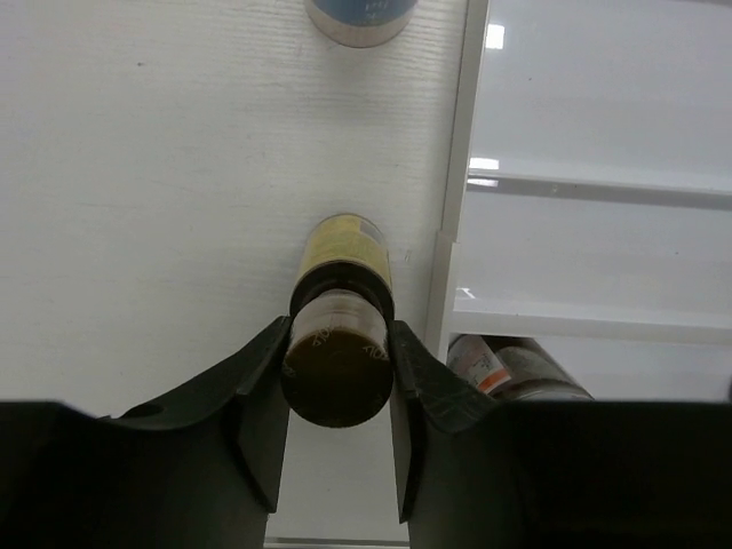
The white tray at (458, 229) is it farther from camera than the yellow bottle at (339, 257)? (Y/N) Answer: Y.
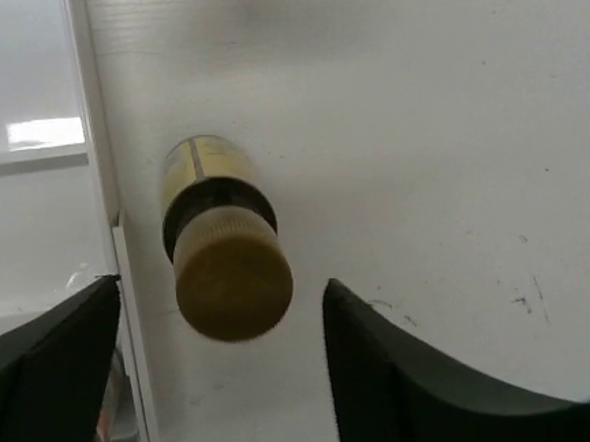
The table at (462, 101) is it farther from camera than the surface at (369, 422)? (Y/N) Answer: Y.
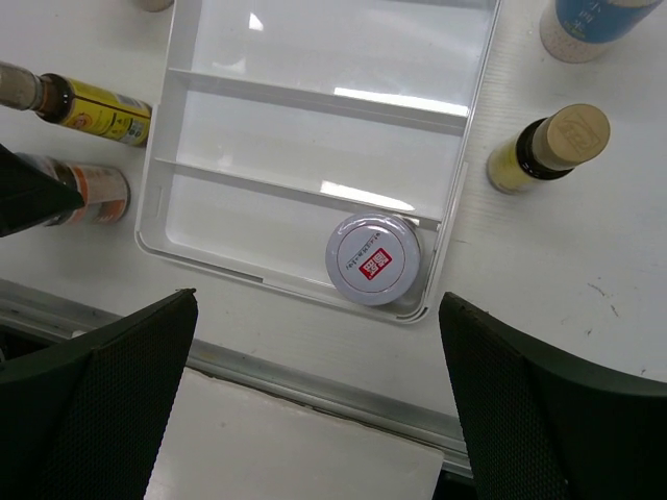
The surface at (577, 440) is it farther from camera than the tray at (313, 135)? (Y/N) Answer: N.
